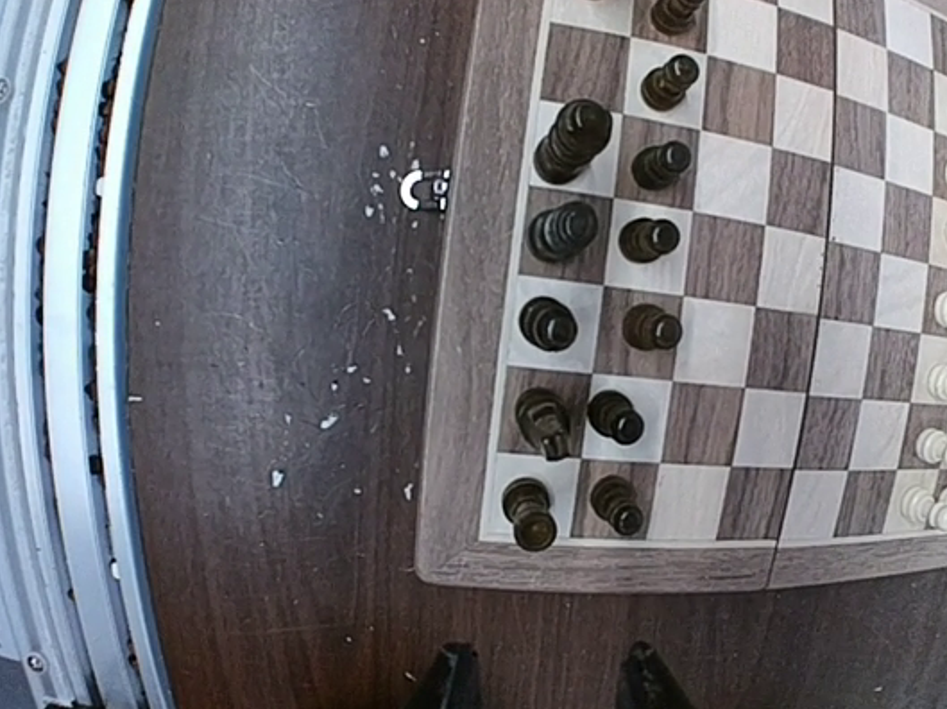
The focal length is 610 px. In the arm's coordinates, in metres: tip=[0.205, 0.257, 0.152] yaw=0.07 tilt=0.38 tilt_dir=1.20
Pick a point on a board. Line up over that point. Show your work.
Board: at (774, 464)
Going straight down, the gripper lands at: (490, 477)
Gap right in the image ≈ 0.110 m
Gap up in the image ≈ -0.005 m (measured in the arm's xy plane; from this camera angle, the point appears above the landing spot)
Image right, in the arm's axes = (cos(yaw), sin(yaw)) = (cos(0.07), sin(0.07)) = (0.998, 0.070)
Image up, in the arm's axes = (-sin(yaw), cos(yaw)) = (-0.070, 0.998)
Move = gap right × image right + gap up × image up = 0.110 × (0.998, 0.070) + (-0.005) × (-0.070, 0.998) = (0.110, 0.003) m
Target = tip + move = (0.205, 0.257) + (0.110, 0.003) = (0.315, 0.260) m
Length of the move = √(0.110² + 0.003²) = 0.110 m
Lined up to begin with (within 0.02 m)? 0.110 ≥ 0.02, so no
